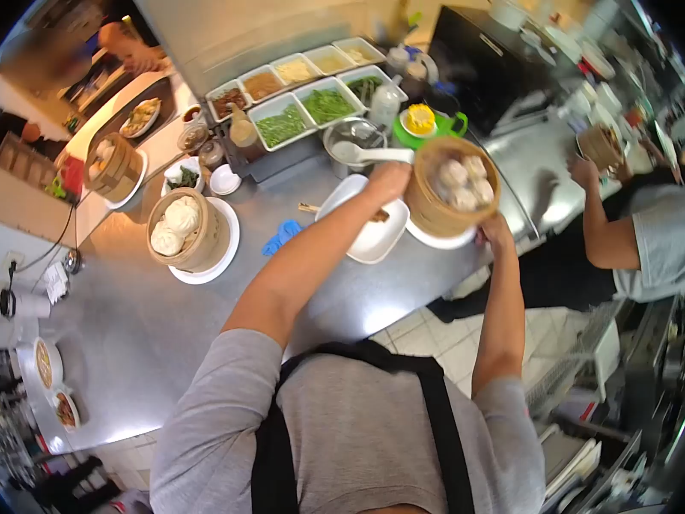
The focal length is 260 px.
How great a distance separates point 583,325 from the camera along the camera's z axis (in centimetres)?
126.7

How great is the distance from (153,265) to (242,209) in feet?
0.84

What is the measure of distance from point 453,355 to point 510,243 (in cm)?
98.0

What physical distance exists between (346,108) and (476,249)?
0.42 meters

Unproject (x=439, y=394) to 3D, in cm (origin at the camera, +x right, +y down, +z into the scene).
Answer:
(10.2, 14.3, 23.5)

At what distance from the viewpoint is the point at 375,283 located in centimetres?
50.6

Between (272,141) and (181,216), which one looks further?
(272,141)

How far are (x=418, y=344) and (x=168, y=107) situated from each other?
1.55 m

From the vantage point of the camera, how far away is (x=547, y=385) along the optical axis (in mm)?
1164

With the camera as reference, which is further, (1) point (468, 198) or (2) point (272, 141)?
(2) point (272, 141)

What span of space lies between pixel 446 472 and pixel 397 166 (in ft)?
1.34

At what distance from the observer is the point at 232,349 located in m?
0.21

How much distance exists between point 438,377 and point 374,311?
25.9cm

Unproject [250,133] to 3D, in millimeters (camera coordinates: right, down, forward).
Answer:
(-165, -227, 419)

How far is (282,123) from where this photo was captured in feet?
1.76

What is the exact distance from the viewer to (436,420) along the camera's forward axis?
20.3cm

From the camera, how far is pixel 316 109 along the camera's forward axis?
1.730ft

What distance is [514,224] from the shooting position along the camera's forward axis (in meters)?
0.54

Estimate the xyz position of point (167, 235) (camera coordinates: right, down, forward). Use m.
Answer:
(-0.304, -0.041, 0.382)

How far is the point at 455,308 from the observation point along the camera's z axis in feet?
4.07
